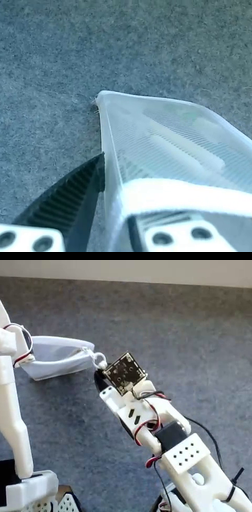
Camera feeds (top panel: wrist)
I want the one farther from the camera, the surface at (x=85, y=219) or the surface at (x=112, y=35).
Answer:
The surface at (x=112, y=35).
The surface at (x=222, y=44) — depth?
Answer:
About 30 cm.
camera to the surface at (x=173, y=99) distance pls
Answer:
About 29 cm.
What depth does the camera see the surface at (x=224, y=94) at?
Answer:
About 30 cm.
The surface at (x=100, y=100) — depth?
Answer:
About 29 cm.
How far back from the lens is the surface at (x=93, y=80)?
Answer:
About 29 cm.
